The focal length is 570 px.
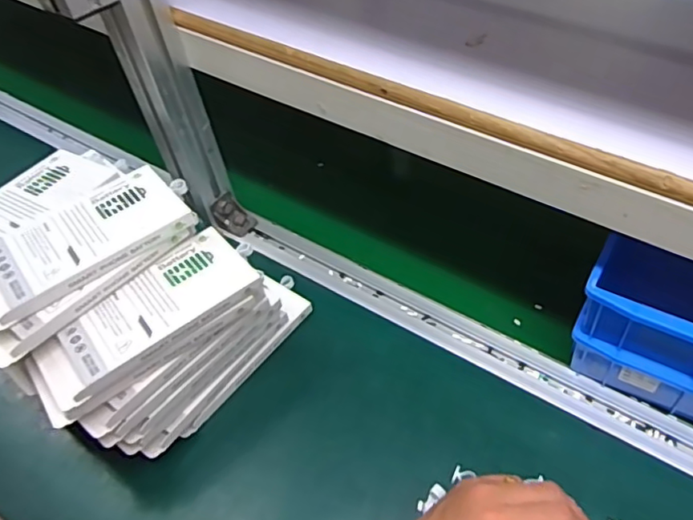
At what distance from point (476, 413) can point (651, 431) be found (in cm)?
14.6

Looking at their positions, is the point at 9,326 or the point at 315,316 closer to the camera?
the point at 9,326

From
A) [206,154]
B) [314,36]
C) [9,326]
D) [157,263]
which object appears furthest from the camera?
[314,36]

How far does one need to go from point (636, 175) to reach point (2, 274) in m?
0.432

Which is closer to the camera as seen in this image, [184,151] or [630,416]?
[630,416]

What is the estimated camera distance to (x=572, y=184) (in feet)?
1.170

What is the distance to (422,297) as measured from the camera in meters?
0.561

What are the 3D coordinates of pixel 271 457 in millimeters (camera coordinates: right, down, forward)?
(-55, 155, 466)

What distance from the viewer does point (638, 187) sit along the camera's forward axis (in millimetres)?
323

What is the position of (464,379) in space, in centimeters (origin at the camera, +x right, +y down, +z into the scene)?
(10.1, 10.1, 47.5)

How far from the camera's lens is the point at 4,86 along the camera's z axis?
4.027 feet

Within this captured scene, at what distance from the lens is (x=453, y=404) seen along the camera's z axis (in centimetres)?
46.4

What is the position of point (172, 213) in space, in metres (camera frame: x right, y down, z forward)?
(-0.128, -0.036, 0.457)

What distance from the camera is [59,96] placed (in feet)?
4.457

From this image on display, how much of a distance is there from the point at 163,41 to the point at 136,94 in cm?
6.2

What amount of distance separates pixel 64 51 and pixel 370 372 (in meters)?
1.154

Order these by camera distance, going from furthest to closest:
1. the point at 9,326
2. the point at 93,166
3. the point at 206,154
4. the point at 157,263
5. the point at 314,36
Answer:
the point at 314,36 > the point at 206,154 > the point at 93,166 > the point at 157,263 > the point at 9,326

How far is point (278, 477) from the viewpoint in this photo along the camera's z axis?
17.90 inches

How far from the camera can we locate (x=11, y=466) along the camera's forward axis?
490 millimetres

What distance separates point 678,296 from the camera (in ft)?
1.510

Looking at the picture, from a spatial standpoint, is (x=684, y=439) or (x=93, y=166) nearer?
(x=684, y=439)

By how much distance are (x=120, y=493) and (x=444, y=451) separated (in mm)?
245

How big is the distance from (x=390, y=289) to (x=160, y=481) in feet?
0.839
